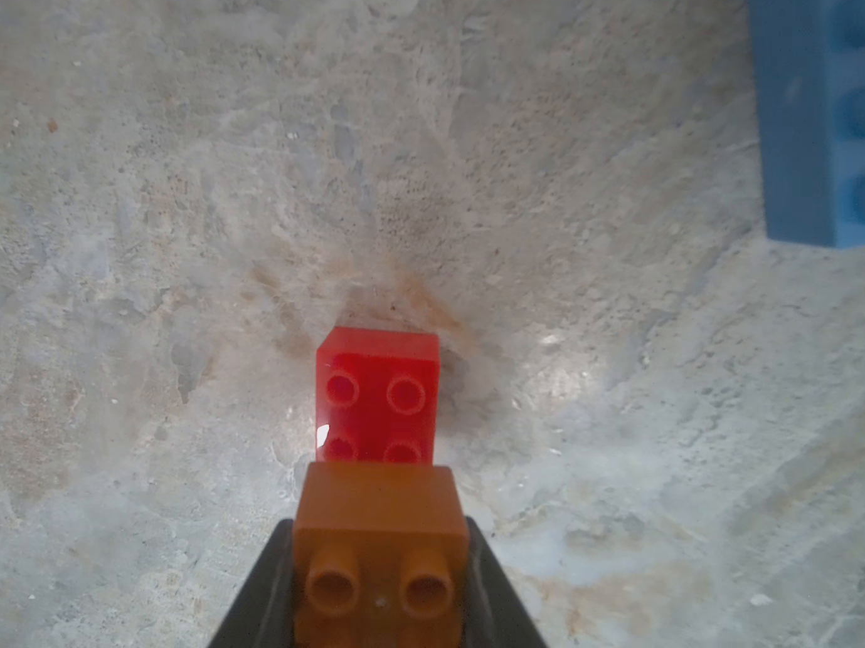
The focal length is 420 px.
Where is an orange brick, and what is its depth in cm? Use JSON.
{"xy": [380, 544], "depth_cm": 7.3}
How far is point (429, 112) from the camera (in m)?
0.114
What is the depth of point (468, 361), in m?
0.126
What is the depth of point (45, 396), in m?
0.154
